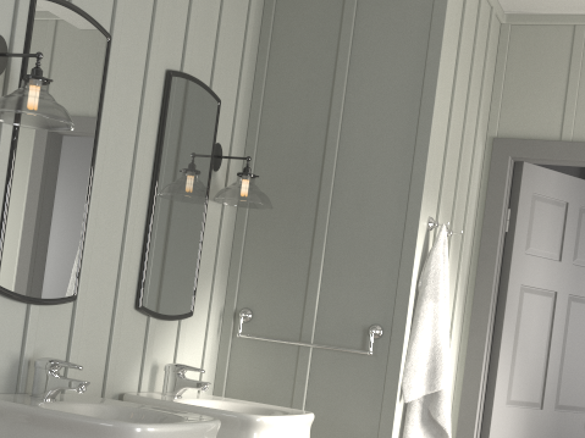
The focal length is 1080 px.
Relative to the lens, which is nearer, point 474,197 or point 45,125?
point 45,125

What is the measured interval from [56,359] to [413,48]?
6.39 ft

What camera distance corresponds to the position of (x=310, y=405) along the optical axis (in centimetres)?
417

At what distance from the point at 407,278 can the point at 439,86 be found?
748 mm

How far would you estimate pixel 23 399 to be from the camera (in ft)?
9.74

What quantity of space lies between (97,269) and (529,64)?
2.56m

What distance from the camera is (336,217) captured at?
4.25 m

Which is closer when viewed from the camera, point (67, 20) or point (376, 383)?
point (67, 20)

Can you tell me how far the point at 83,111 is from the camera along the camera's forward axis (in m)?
3.27

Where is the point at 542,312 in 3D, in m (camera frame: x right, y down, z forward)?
(1.20, 0.45, 5.19)

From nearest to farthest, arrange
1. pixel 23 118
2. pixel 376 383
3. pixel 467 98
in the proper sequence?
pixel 23 118
pixel 376 383
pixel 467 98

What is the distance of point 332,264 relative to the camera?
13.9ft

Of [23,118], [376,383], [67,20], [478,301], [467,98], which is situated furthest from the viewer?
[478,301]

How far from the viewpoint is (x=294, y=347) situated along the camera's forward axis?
13.9ft

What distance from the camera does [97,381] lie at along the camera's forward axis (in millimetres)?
3476

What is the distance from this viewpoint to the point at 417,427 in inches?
164

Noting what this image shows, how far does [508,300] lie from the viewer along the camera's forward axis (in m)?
5.03

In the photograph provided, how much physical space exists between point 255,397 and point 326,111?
1168 mm

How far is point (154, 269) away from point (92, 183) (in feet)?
1.71

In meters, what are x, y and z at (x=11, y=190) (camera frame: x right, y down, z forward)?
(-0.77, -0.08, 2.96)

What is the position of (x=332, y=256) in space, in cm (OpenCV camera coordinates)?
(16, 15, 423)

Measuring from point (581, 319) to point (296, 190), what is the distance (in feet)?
6.13

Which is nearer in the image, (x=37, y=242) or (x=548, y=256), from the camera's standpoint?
(x=37, y=242)
